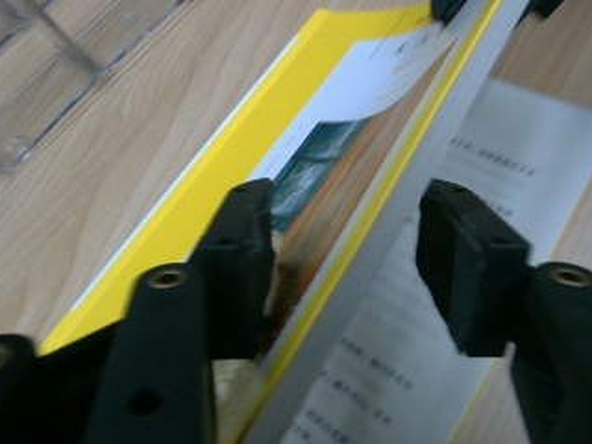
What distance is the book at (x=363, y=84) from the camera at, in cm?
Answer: Roughly 19.1 cm
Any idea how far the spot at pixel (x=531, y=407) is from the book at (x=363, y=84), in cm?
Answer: Roughly 15.8 cm
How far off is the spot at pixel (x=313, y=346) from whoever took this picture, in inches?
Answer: Roughly 3.4 in
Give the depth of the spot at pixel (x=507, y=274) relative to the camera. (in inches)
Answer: Roughly 2.8 in
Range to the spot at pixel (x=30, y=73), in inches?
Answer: Roughly 10.3 in
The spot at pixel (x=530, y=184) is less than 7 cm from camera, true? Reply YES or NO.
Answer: NO
